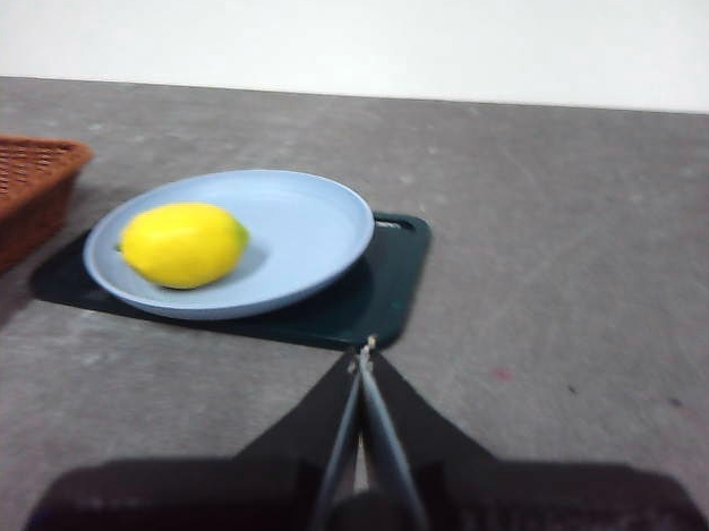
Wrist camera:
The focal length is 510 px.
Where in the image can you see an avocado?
I don't see the avocado anywhere in the frame.

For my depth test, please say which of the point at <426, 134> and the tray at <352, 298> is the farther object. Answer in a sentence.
The point at <426, 134>, it's more distant.

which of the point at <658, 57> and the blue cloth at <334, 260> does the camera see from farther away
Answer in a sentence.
I'd need a view that shows the blue cloth, and this one doesn't.

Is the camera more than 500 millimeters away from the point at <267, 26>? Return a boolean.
True

